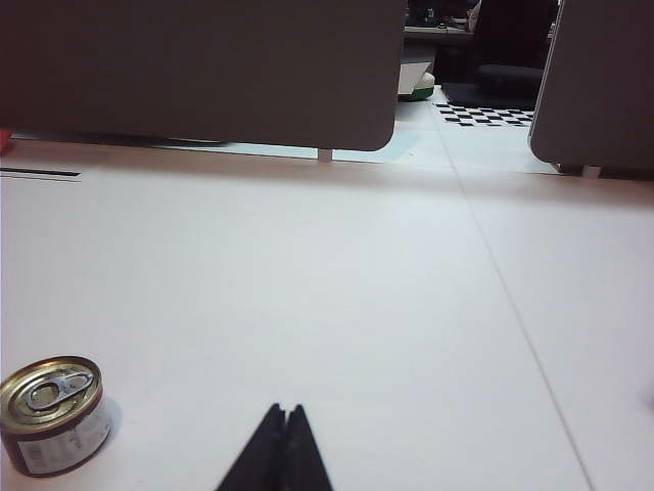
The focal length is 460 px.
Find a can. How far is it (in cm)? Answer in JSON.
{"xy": [55, 423], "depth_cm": 23.5}
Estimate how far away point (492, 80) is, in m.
1.129
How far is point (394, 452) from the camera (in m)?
0.269
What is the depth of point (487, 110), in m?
1.054
